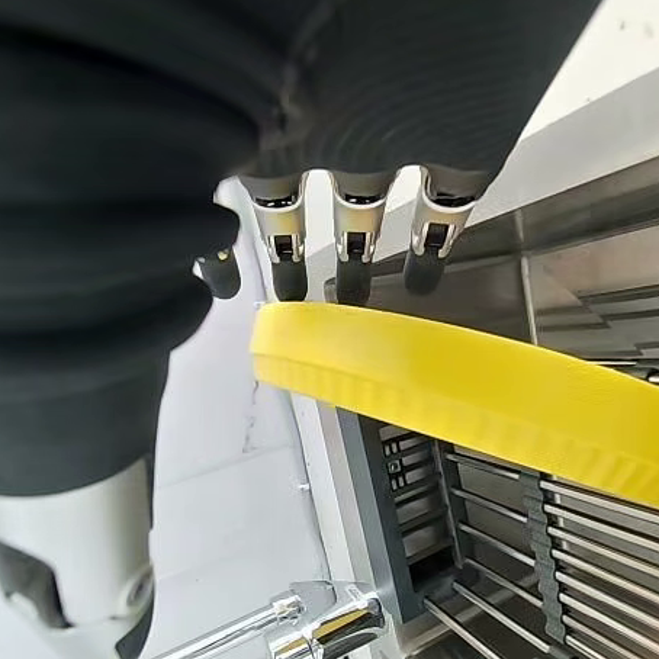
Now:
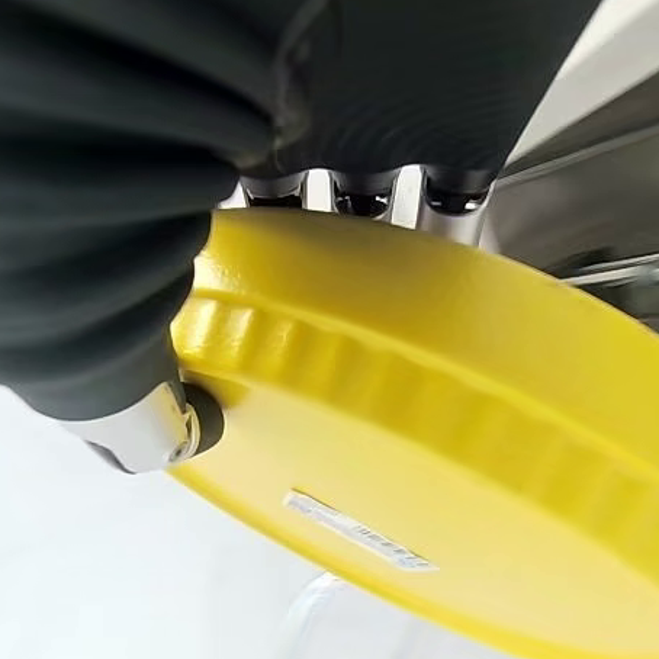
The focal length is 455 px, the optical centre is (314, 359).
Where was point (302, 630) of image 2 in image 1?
out of view
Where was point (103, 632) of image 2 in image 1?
out of view
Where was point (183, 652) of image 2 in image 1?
out of view
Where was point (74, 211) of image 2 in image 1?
on the gripper
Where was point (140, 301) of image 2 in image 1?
on the gripper
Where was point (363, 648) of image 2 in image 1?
out of view
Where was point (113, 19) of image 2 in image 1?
on the gripper
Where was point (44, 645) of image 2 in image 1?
out of view
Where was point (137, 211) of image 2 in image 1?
on the gripper
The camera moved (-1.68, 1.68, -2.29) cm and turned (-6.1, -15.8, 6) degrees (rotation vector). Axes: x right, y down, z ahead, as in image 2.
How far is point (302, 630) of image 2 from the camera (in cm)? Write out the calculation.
Same point in image 1: out of view, so can't triangulate
Depth: about 53.9 cm
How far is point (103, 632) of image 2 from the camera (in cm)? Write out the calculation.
Same point in image 1: out of view, so can't triangulate
Depth: about 50.5 cm
